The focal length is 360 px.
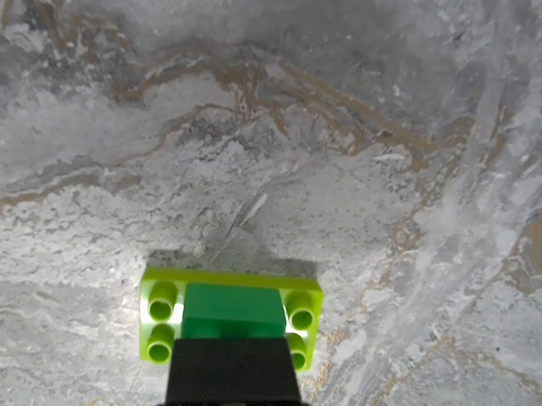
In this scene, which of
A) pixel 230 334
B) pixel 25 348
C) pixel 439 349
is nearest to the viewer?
pixel 230 334

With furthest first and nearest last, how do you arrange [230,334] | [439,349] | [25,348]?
[439,349]
[25,348]
[230,334]

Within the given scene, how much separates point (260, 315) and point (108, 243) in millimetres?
58

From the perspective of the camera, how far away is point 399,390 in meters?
0.153

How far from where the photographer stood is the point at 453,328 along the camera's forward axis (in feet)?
0.486

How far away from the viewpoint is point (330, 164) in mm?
125

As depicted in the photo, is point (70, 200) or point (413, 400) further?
point (413, 400)

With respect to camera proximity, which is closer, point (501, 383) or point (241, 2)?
point (241, 2)

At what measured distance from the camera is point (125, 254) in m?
0.123

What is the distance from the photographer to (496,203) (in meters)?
0.136

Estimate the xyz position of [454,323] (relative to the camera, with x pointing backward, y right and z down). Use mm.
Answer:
(-148, 71, 45)

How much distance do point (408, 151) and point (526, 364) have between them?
0.103 metres

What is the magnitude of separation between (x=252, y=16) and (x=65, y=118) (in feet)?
0.214

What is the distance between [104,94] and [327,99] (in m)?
0.070

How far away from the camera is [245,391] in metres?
0.085

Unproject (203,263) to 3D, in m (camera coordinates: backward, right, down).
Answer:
(-0.128, -0.025, 0.021)

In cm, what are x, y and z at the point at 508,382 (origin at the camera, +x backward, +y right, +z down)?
(-15.9, 9.9, 7.1)

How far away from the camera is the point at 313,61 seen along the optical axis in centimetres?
11.6

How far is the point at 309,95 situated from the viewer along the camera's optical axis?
0.118m

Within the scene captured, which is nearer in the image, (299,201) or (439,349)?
(299,201)

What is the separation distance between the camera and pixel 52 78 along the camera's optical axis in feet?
0.349

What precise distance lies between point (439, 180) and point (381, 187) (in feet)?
0.067

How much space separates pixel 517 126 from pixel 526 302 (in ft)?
0.214
